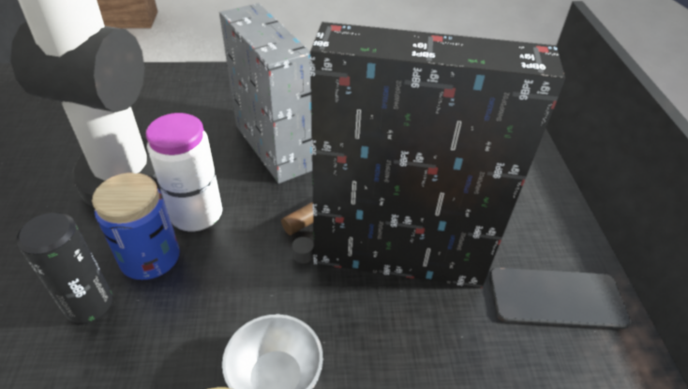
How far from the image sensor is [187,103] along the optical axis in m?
0.870

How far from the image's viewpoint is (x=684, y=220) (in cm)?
67.0

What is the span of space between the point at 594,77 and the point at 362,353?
25.18 inches

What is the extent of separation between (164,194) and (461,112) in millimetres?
379

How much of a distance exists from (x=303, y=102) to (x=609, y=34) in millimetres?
554

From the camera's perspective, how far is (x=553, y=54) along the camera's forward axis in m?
0.435

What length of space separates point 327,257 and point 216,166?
0.250 meters

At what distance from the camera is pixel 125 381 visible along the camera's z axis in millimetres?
525

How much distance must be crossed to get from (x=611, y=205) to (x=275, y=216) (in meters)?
0.549

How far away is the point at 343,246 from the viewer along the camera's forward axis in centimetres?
60.4

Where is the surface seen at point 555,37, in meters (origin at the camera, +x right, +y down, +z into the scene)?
(1.018, -0.755, 2.461)

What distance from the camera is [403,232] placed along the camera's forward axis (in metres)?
0.571

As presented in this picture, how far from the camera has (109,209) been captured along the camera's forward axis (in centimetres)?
53.5

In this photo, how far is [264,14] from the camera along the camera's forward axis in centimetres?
69.0

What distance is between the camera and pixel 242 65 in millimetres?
686

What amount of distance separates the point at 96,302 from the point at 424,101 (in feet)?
1.353

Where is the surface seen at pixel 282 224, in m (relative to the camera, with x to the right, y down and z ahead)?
(-0.082, 0.040, 0.671)

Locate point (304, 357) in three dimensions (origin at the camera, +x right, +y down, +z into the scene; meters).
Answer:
(-0.043, 0.174, 0.539)

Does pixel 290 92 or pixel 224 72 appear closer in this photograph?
pixel 290 92
